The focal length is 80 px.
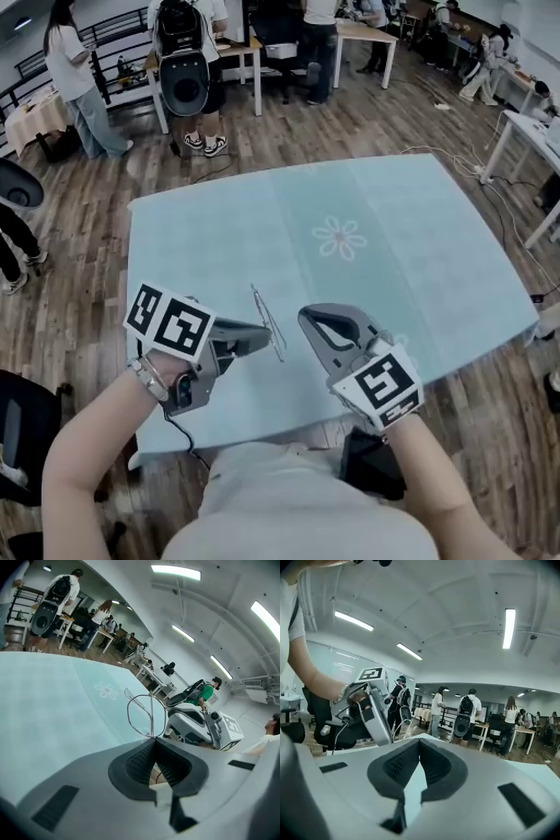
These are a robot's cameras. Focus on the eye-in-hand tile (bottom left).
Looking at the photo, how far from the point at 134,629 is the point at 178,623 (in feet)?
7.624

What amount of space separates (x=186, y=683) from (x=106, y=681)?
12.426ft

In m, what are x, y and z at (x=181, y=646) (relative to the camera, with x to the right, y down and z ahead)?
(1.966, -2.705, 3.317)

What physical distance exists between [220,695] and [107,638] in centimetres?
544.4

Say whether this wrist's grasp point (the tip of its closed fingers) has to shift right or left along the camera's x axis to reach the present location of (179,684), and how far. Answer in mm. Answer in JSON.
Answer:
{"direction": "right", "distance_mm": 1824}

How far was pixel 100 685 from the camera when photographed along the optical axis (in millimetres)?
464

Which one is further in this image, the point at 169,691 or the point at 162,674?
the point at 169,691

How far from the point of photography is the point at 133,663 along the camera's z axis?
3.954 meters

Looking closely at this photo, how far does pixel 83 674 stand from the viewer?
0.429 metres

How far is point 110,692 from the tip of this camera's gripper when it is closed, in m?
0.434

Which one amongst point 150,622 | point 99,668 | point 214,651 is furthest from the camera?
point 150,622

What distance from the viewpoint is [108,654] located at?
2.953m

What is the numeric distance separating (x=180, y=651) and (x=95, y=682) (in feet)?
14.197

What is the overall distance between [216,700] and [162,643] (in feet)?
12.777

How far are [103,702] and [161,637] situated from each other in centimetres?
488.8

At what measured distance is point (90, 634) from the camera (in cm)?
157.1

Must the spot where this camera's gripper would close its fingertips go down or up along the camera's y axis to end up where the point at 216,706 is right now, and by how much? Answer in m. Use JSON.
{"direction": "down", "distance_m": 0.260}

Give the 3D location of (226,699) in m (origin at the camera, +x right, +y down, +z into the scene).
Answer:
(3.809, -0.014, 2.512)

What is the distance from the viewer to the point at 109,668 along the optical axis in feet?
2.283

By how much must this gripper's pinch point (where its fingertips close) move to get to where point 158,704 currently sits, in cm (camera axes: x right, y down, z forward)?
(16.1, -0.9, 69.8)

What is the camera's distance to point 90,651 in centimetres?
224.5

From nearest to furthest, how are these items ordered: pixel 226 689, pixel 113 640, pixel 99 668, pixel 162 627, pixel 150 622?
pixel 99 668, pixel 226 689, pixel 150 622, pixel 162 627, pixel 113 640

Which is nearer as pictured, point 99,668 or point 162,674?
point 99,668

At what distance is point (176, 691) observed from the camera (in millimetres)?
3642

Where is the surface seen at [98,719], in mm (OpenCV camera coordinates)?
(-167, 76, 315)

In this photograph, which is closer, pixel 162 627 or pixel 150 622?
pixel 150 622

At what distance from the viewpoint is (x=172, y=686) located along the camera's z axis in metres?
3.469
